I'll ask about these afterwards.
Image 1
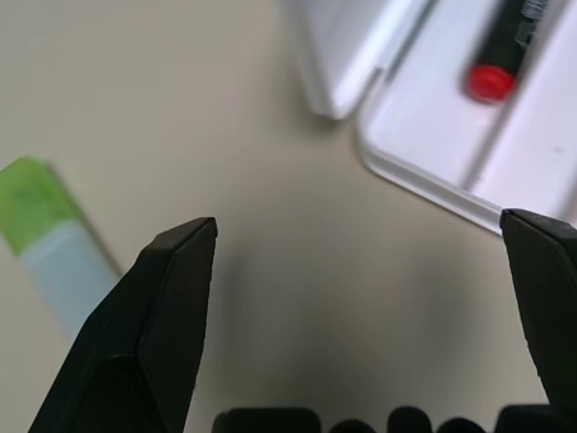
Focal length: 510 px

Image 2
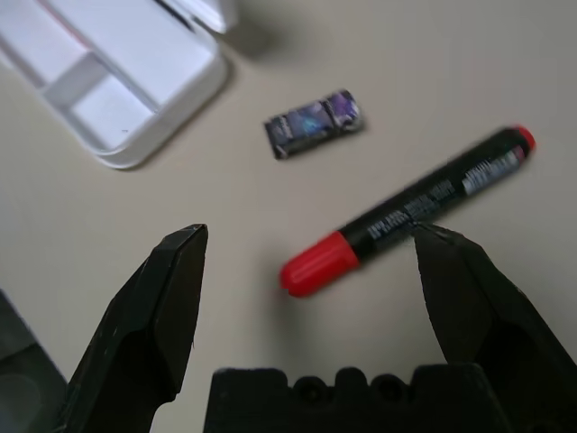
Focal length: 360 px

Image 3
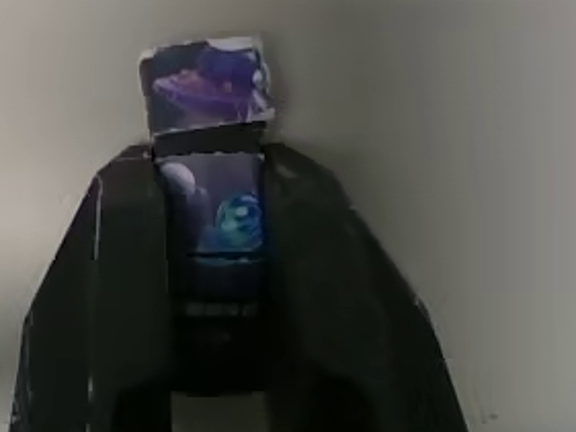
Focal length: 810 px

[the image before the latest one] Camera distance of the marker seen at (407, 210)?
5.9 in.
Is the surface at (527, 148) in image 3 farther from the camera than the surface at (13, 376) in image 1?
No.
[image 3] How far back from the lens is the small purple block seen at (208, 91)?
4.2 in.
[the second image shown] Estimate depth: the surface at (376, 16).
7.3 in.
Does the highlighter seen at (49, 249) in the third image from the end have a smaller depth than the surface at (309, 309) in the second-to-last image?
No.
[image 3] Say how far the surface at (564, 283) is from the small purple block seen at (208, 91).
2.1 in.
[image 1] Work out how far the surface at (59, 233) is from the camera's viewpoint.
7.7 in.
